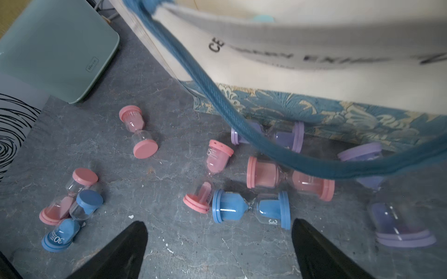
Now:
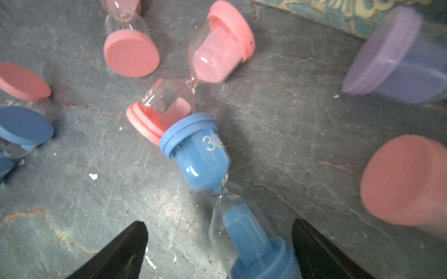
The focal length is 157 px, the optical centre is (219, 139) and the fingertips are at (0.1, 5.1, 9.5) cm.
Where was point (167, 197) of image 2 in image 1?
[173, 213]
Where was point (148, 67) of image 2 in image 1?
[153, 151]
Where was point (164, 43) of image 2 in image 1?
[158, 137]
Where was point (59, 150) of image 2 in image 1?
[108, 209]
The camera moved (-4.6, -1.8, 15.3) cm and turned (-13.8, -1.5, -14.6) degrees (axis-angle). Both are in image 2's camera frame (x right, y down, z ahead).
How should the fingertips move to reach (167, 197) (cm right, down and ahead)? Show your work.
Same point in image 1: (173, 213)
Lens distortion: small, but non-square pixels can throw off triangulation
Depth by eye ≈ 13.7 cm
Right of the camera ≈ -4.5 cm
Down from the camera ≈ 4.8 cm
From the fingertips = (right, down, depth) - fingertips = (-4.5, 4.8, 13.7) - (0.1, 5.1, 9.5) = (-4.6, -0.3, 4.2) cm
If I closed now, would that point be between the fingertips? no
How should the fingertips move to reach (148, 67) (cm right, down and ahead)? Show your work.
Same point in image 1: (153, 151)
Lens distortion: small, but non-square pixels can throw off triangulation
Depth by eye ≈ 15.2 cm
Right of the camera ≈ -6.8 cm
Down from the camera ≈ -6.5 cm
From the fingertips = (right, down, depth) - fingertips = (-6.8, -6.5, 15.2) - (0.1, 5.1, 9.5) = (-6.9, -11.6, 5.7) cm
If I closed now, would that point be between the fingertips? no
